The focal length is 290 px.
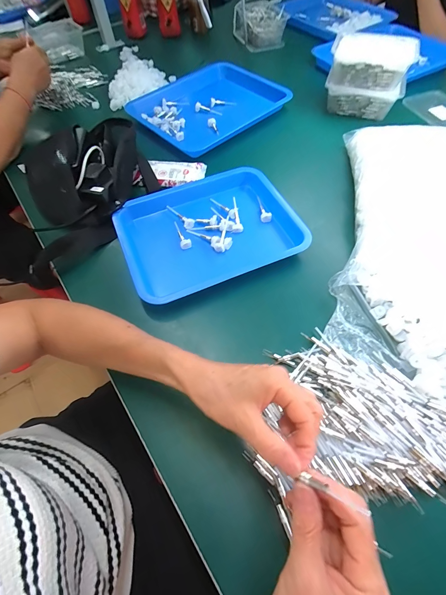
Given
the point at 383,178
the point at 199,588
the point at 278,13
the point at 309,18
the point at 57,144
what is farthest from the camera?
the point at 309,18

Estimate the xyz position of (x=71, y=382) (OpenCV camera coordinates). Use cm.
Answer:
(-61.1, 34.3, 116.1)

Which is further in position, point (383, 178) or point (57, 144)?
point (57, 144)

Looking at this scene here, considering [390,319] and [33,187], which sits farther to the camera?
[33,187]

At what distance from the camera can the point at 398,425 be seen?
0.32 m

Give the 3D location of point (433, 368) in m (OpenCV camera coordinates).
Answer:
(0.262, 0.089, 0.359)

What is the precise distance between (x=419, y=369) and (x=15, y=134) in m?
0.98

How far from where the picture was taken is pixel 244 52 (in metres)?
0.85

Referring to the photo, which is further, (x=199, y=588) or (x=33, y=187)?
(x=33, y=187)

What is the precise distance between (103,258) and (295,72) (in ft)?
2.69

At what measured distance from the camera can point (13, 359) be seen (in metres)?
0.31

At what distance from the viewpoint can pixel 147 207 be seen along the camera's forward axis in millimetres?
514

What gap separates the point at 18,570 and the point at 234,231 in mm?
460

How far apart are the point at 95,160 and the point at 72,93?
35.9cm

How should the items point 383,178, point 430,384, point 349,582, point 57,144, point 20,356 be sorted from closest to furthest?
1. point 349,582
2. point 20,356
3. point 430,384
4. point 383,178
5. point 57,144

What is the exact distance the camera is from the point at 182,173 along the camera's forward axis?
56.8 cm

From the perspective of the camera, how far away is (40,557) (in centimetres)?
24.4

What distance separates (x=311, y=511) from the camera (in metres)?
0.21

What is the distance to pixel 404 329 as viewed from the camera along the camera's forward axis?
0.39m

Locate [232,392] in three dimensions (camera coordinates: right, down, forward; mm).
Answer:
(8, 79, 241)

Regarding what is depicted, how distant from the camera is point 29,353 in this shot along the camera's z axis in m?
0.32

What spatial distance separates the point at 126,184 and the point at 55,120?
1.146 ft

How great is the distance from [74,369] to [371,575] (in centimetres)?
120.4
